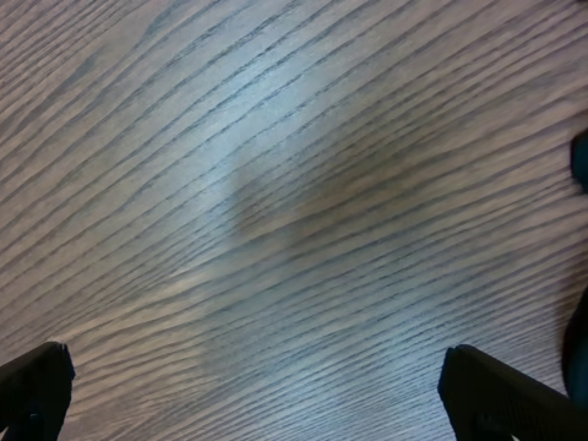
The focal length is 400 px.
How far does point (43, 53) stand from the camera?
0.626 ft

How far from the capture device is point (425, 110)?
0.194 meters

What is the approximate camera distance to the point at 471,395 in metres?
0.087

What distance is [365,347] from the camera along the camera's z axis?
0.224 metres

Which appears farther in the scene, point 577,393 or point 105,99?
point 577,393

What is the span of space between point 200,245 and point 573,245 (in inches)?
7.41

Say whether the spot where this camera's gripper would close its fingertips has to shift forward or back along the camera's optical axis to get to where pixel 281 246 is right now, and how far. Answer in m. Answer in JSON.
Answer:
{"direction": "forward", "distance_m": 0.118}

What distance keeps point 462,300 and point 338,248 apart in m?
0.070

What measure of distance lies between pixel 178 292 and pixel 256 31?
143 mm

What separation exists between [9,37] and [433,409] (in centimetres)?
30.5

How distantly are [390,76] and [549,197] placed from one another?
0.318 feet

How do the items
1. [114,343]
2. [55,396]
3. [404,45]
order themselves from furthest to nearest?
[114,343] > [404,45] > [55,396]

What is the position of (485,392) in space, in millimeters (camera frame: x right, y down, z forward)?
(37, 34, 82)

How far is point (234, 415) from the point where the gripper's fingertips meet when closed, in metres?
0.169

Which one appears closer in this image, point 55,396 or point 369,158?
point 55,396

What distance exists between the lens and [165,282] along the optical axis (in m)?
0.219

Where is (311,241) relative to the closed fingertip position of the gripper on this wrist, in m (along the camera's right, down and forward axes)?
(0.018, -0.023, 0.116)

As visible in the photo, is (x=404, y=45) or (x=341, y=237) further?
(x=341, y=237)

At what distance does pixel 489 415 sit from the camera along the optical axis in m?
0.082

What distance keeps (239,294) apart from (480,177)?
137 millimetres

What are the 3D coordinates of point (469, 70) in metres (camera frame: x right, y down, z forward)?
(0.080, -0.069, 0.189)

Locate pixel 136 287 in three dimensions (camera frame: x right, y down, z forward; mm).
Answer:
(-90, 38, 221)

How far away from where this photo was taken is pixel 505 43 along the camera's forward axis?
0.186 metres

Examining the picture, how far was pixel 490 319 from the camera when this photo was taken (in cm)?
21.8

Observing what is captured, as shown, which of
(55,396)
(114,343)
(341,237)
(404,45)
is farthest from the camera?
(114,343)

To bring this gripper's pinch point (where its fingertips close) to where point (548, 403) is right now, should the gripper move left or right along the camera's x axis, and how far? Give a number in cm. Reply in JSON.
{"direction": "right", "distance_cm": 5.0}

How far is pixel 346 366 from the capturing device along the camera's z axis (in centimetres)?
22.8
